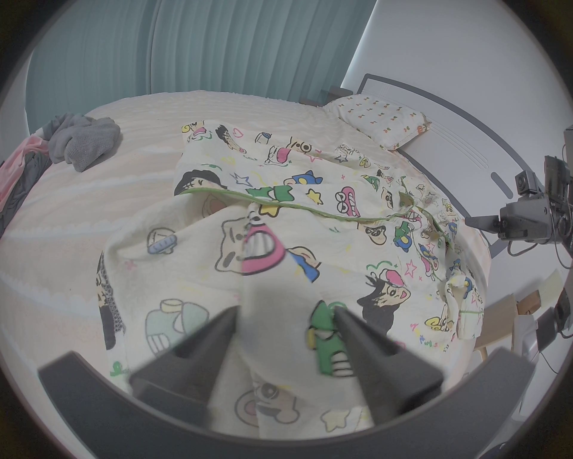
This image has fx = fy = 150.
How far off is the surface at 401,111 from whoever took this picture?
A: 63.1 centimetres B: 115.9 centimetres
A: 63.1 centimetres
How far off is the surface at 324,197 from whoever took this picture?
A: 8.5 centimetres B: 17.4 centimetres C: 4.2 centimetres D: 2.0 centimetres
B: 17.4 centimetres
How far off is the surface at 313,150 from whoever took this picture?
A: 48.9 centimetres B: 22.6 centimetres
B: 22.6 centimetres
